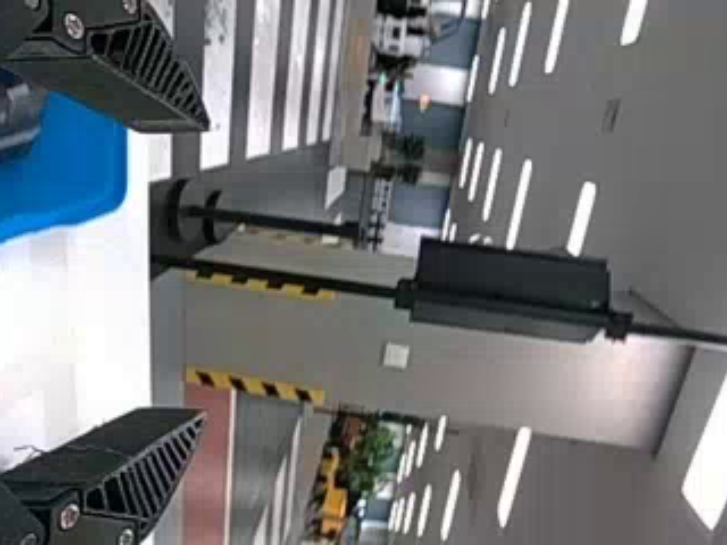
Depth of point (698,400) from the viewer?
2.384 m.
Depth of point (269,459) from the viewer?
5.526 m.
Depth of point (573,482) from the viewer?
3.685 m.
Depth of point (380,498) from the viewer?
10.653 m.
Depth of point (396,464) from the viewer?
10.412 m.
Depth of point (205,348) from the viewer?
2.737 m.
